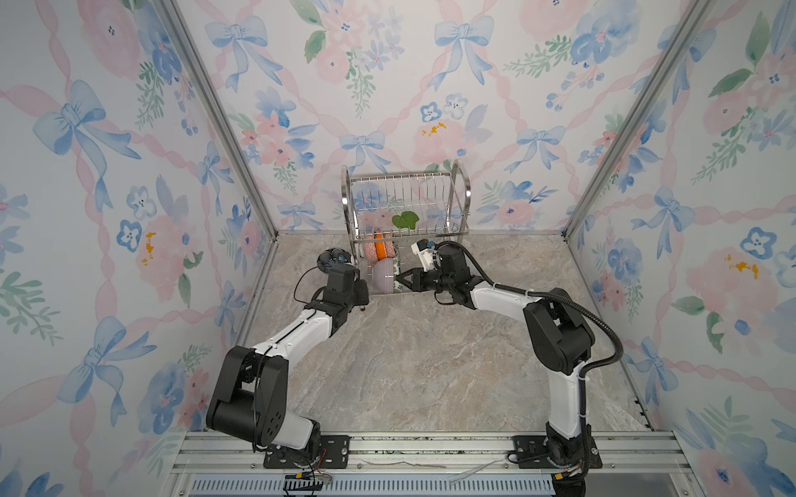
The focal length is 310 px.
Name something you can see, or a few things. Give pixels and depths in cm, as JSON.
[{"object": "green leaf rack ornament", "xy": [408, 219], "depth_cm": 88.5}]
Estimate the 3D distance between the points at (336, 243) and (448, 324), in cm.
53.3
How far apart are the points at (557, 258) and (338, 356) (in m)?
0.858
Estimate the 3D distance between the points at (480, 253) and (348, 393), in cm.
67.6
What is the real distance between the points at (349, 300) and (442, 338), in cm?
35.2
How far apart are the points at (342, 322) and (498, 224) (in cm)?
82.2
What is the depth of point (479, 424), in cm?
80.0
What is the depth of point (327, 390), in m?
0.851
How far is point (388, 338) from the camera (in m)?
0.951
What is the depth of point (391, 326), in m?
0.976
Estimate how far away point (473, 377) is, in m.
0.876
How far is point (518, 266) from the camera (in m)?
1.130
